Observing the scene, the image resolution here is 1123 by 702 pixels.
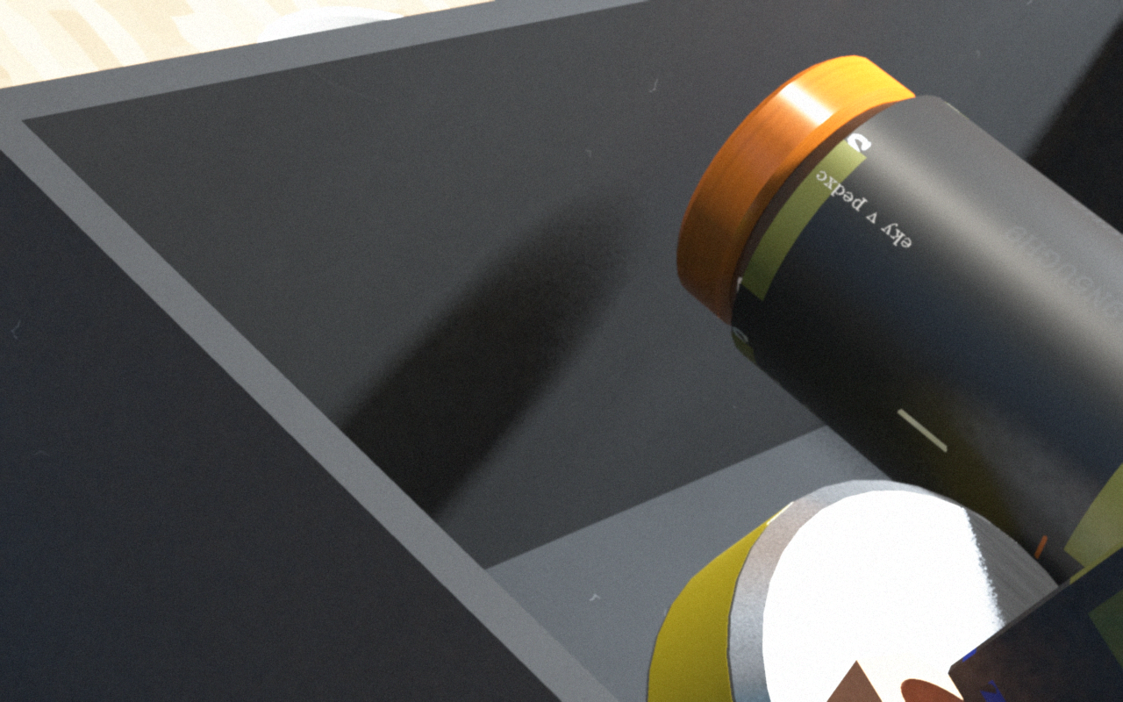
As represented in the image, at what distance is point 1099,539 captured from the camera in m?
0.473

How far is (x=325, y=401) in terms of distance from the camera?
1.669ft

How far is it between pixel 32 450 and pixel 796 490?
0.338 m

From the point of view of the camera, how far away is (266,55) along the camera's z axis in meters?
0.427

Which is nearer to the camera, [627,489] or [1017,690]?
[1017,690]

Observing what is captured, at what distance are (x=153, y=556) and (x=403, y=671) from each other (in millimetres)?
48

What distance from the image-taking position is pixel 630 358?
0.600 metres

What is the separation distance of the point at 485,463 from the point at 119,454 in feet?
0.692

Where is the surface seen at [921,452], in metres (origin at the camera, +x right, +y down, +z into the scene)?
(0.068, 0.019, 0.495)

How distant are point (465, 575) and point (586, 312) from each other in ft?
0.750

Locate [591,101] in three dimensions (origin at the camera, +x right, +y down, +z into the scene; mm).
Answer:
(6, -48, 507)

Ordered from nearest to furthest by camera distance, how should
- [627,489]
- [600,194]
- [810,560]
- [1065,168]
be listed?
[810,560]
[600,194]
[627,489]
[1065,168]

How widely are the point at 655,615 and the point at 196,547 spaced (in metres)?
0.274

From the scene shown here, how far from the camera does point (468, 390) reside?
55.1 centimetres

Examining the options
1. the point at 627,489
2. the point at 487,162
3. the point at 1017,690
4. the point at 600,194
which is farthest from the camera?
the point at 627,489

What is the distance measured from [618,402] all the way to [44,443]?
243 mm

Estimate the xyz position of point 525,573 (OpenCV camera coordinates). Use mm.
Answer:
(-8, 53, 624)

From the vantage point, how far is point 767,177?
510 millimetres

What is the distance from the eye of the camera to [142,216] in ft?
1.389

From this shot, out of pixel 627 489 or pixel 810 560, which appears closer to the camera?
pixel 810 560

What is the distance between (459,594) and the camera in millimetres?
339

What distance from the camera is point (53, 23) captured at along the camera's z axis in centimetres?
74.2
